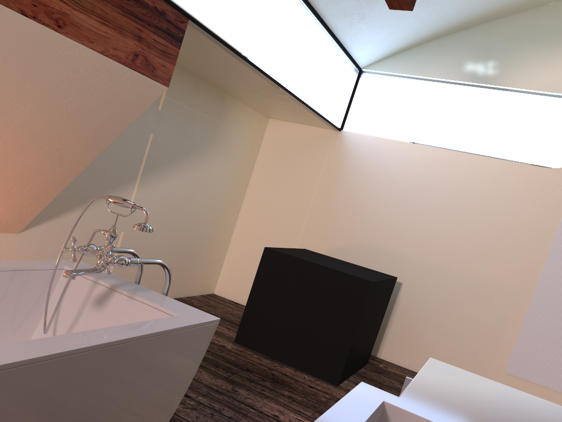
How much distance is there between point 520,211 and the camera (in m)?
3.95

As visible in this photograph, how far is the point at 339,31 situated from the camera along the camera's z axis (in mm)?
3923

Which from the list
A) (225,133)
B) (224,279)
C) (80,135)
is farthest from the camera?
(224,279)

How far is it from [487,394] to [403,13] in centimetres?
350

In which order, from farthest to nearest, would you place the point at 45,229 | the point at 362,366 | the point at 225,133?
the point at 225,133 → the point at 362,366 → the point at 45,229

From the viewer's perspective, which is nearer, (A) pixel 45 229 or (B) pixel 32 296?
(B) pixel 32 296

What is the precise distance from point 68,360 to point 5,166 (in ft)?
4.96

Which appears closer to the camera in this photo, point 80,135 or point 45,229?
point 80,135

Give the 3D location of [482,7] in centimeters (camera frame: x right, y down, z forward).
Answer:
(165, -182, 397)

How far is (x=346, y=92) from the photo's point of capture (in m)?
4.62

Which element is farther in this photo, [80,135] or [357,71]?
[357,71]

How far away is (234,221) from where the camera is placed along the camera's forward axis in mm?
5031

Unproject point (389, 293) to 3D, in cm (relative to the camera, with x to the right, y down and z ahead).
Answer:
(89, 51, 396)

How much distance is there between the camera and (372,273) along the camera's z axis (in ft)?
12.6

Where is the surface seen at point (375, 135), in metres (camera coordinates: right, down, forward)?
(0.88, -0.88, 4.54)

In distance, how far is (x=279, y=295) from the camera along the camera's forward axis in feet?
11.8

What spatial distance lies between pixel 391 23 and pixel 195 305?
2.97m

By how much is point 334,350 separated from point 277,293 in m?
0.58

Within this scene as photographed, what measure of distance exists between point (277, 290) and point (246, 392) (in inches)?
35.0

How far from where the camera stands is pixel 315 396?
3127 mm

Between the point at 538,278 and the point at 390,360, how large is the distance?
1.40 m

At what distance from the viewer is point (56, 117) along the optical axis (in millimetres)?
2266

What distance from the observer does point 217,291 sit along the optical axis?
16.8 feet
